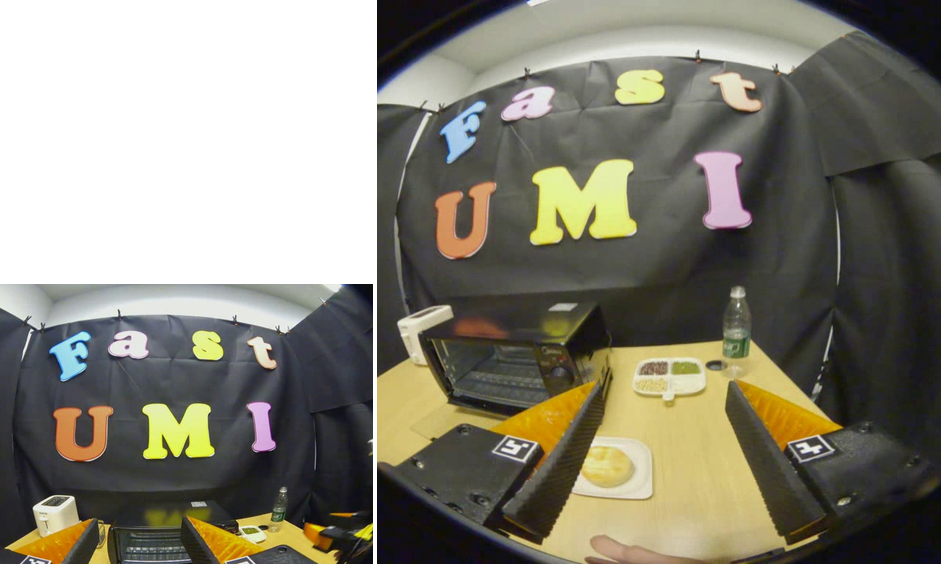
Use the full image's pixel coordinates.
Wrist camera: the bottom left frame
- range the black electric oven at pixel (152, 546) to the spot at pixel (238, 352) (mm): 1169
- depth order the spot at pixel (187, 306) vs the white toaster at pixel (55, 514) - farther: spot at pixel (187, 306)
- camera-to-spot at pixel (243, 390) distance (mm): 982
